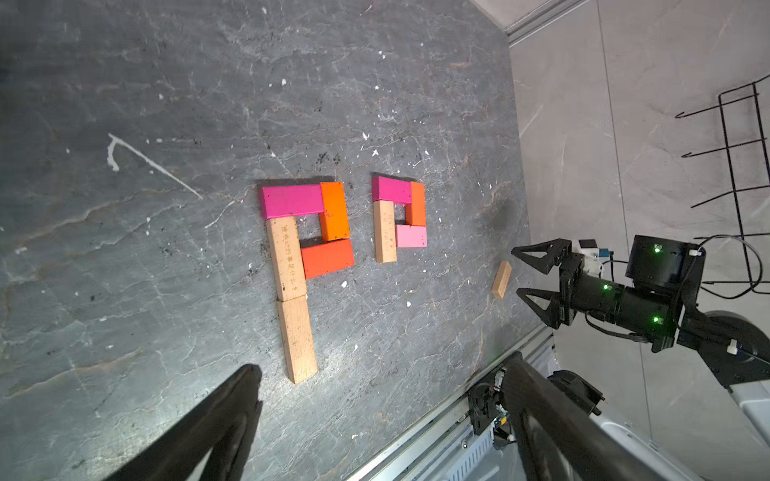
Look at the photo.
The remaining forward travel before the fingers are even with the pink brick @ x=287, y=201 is 18.1 centimeters.
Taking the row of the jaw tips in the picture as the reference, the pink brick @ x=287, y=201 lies above it.
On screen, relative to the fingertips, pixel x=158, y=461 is lower.
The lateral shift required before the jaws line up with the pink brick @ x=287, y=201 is 9.3 centimeters to the left.
